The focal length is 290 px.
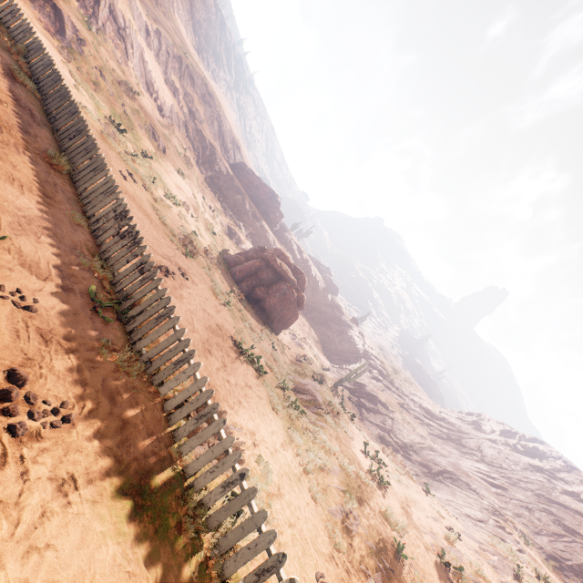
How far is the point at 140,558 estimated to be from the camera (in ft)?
9.49

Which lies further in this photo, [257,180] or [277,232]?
[277,232]

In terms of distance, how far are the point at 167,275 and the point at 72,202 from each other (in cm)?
283

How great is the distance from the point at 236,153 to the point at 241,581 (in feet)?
207

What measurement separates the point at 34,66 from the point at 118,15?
81.4 feet

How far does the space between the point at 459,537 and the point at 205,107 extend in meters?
57.7

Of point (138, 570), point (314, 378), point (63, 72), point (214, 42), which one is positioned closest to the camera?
point (138, 570)

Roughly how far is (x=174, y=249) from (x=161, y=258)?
227 cm

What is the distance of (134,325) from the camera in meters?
5.45

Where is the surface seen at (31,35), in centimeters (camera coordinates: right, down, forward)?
(-919, -903, 1030)

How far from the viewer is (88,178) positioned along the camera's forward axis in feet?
24.8

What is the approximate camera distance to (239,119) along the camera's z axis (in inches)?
2911

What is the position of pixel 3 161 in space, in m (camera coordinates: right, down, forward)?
(-5.35, -2.41, 5.41)

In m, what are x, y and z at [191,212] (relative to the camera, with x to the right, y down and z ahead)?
(-7.82, -6.18, 22.86)

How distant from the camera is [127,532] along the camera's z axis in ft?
9.78

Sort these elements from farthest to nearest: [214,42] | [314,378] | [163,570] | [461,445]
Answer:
[214,42] → [461,445] → [314,378] → [163,570]

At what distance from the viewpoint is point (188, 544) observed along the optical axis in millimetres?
3457

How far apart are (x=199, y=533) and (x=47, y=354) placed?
2.98 metres

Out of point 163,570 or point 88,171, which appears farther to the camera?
point 88,171

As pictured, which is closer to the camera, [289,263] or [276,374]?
[276,374]

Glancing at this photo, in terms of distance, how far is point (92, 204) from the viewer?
7145 mm

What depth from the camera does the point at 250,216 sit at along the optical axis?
46688 mm

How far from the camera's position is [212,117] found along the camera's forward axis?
49438 millimetres
